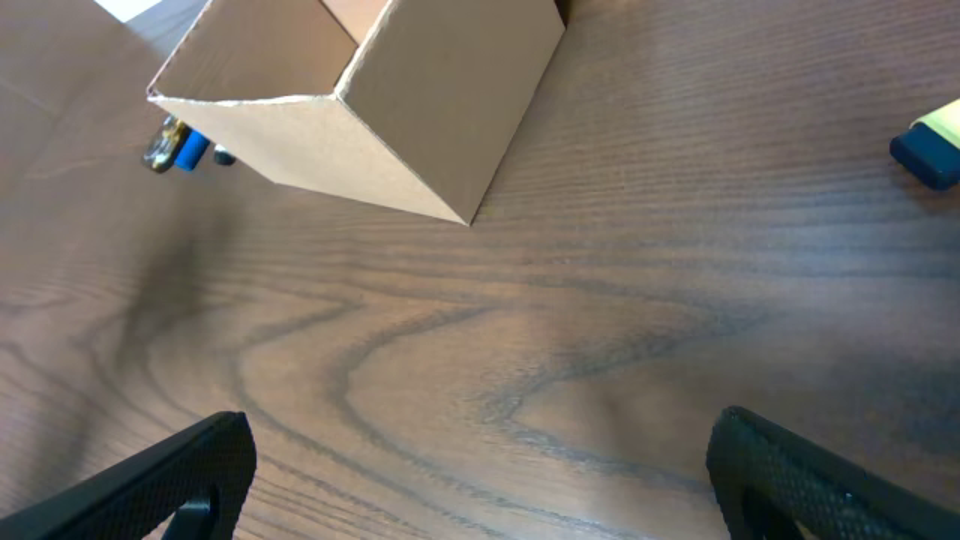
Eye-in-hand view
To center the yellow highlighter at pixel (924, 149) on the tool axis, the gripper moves 144 millimeters to the right and 41 millimeters up.
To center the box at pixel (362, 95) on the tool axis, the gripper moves 44 millimeters to the left and 54 millimeters up.
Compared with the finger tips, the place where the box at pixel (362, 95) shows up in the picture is higher.
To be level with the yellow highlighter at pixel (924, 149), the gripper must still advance 86 millimeters.
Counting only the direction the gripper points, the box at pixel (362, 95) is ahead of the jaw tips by 123 millimeters.
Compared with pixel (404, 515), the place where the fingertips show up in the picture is higher.
